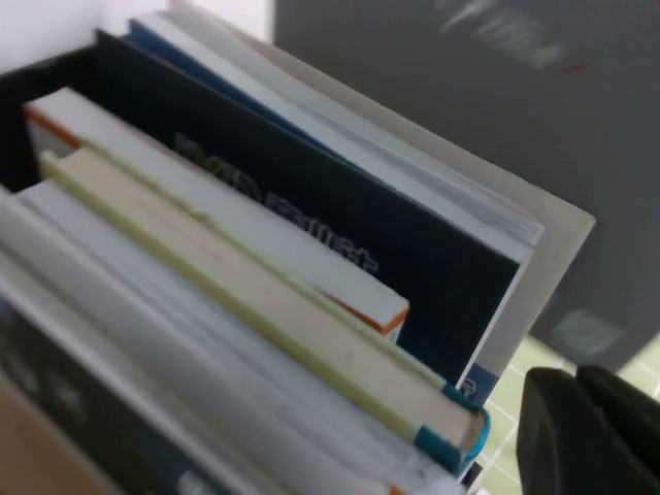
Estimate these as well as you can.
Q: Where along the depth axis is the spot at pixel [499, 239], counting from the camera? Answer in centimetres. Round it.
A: 24 cm
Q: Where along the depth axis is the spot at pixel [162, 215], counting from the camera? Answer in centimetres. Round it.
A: 23 cm
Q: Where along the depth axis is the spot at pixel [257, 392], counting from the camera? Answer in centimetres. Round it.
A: 17 cm
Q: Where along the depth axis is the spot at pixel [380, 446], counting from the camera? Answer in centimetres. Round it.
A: 18 cm
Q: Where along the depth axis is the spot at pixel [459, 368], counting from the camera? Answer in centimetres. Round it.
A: 28 cm
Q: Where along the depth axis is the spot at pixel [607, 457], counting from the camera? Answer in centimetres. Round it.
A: 8 cm
